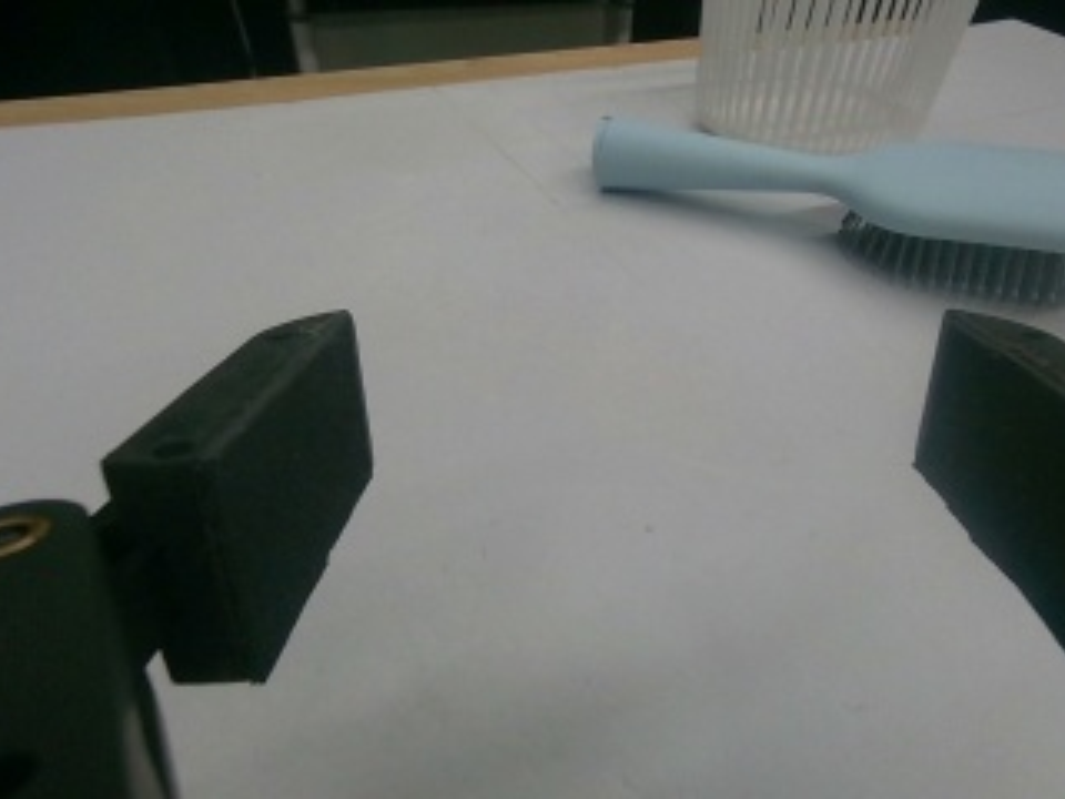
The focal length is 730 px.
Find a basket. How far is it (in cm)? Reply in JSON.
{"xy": [823, 71], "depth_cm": 33.0}
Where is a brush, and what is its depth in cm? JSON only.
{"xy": [993, 224], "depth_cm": 26.0}
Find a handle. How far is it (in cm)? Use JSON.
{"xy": [650, 158], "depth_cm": 30.9}
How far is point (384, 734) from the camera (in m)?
0.143
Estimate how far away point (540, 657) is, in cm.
15.8
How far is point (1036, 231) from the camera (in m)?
0.257
